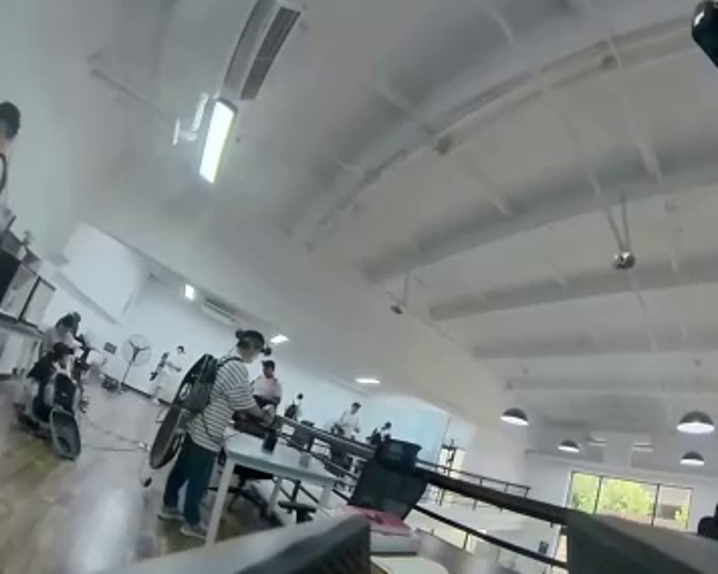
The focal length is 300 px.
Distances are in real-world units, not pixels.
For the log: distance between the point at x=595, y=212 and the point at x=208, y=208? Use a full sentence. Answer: A straight line from the point at x=595, y=212 to the point at x=208, y=208 would be 4.64 meters long.
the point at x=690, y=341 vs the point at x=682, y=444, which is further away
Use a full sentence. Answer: In this photo, of the point at x=690, y=341 and the point at x=682, y=444, the more distant one is the point at x=682, y=444.
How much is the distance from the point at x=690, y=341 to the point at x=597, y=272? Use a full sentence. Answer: A string stretched from the point at x=690, y=341 to the point at x=597, y=272 would measure 1.93 meters.
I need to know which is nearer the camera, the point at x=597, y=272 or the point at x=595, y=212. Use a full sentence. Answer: Of the point at x=597, y=272 and the point at x=595, y=212, the lower depth value goes to the point at x=595, y=212.
